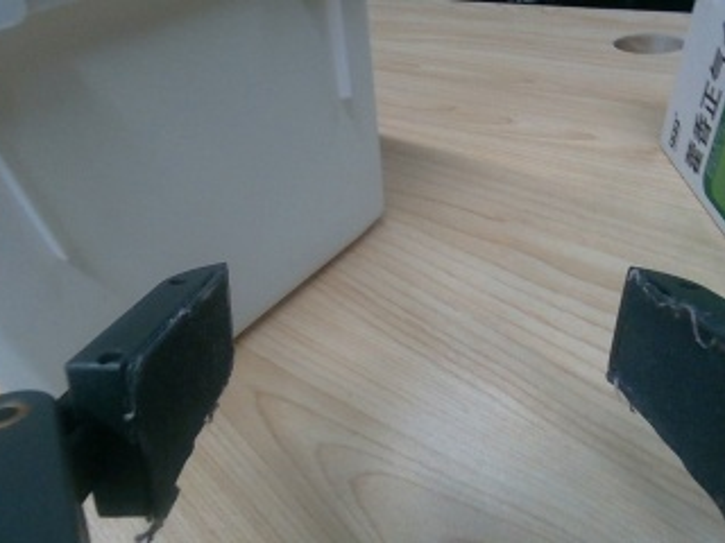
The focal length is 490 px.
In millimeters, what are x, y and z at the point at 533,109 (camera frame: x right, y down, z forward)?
(106, -100, 302)

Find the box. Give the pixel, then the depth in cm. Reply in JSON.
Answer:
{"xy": [155, 159], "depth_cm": 13.0}

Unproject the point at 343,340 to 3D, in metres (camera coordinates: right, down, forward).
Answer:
(-0.007, 0.025, 0.177)

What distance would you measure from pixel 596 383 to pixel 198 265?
12.9 centimetres

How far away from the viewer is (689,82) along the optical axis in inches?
8.47

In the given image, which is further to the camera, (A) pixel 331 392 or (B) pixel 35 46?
(A) pixel 331 392

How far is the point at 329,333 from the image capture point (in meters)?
0.180

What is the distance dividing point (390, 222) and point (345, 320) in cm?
6.3

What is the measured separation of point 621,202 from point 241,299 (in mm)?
170

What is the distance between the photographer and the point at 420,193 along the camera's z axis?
9.62 inches

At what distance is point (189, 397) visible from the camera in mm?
80

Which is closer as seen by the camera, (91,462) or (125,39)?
(91,462)

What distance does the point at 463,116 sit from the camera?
1.005 ft

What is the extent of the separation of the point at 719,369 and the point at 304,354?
0.419ft

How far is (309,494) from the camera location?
0.445ft

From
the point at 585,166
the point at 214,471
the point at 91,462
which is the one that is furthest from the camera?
the point at 585,166

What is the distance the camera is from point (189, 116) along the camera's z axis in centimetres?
13.3

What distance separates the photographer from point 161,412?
71mm
